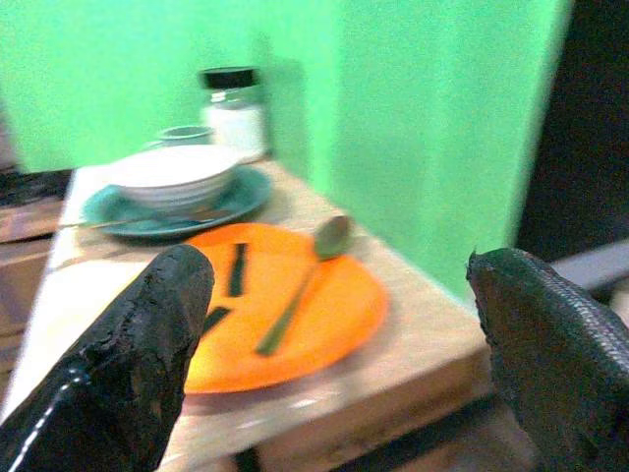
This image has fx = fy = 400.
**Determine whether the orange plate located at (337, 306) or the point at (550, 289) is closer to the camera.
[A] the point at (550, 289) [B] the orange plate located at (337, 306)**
A

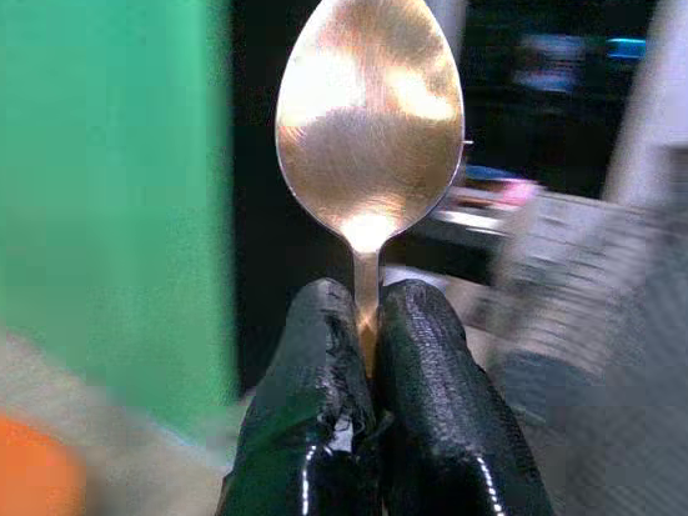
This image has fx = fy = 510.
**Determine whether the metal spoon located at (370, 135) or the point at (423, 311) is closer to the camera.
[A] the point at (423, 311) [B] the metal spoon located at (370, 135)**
A

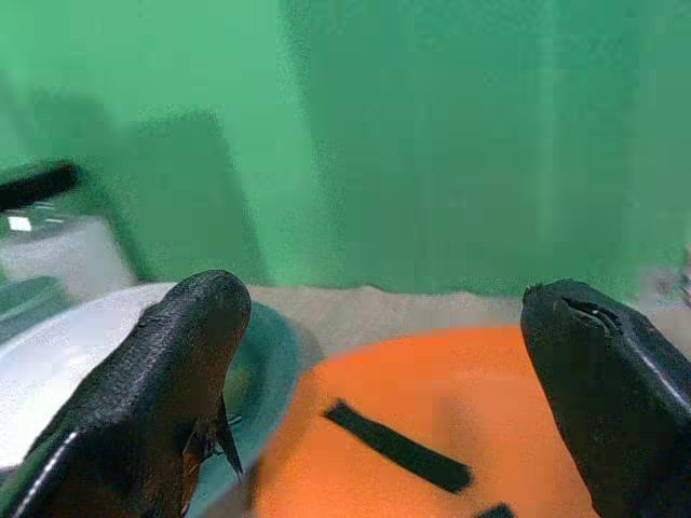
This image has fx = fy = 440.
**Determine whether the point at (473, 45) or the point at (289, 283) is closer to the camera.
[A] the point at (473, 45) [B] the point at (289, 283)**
A

